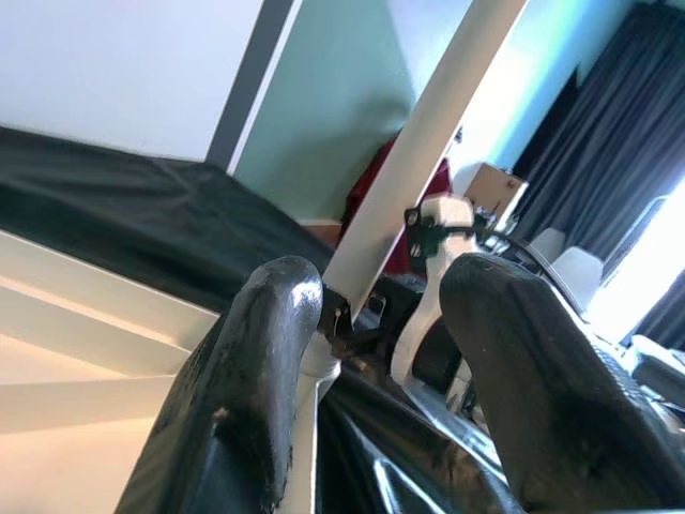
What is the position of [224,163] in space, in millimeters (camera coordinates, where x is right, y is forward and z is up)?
(-254, 864, 189)

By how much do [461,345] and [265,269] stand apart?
0.044 meters

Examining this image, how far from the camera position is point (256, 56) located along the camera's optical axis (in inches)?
31.84

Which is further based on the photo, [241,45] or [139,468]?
[241,45]

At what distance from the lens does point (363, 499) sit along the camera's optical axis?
28.1 cm

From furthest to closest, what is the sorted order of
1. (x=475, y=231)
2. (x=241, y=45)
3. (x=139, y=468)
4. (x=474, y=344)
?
(x=241, y=45) > (x=475, y=231) > (x=474, y=344) > (x=139, y=468)

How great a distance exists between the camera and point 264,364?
6.2 centimetres

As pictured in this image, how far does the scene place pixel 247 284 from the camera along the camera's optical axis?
0.080 meters

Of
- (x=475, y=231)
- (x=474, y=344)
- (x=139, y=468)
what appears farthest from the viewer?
(x=475, y=231)

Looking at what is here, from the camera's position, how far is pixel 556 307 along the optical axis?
0.069 metres

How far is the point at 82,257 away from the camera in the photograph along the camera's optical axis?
33.8 centimetres

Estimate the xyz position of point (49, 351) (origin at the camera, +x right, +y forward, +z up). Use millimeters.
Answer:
(-177, 249, -56)

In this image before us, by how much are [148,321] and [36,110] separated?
43.1 centimetres

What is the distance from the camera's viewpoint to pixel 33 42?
51.0 centimetres

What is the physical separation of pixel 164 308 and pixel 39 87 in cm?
43.5

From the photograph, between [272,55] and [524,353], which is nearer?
[524,353]

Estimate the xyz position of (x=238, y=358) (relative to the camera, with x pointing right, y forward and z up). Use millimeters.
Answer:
(-16, 62, -15)

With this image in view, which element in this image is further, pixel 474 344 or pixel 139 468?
pixel 474 344

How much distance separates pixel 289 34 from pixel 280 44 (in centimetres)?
2.9

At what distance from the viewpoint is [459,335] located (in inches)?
3.65

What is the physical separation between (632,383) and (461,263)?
1.57 inches

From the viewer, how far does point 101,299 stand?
292 mm

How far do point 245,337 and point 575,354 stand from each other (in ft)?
0.159
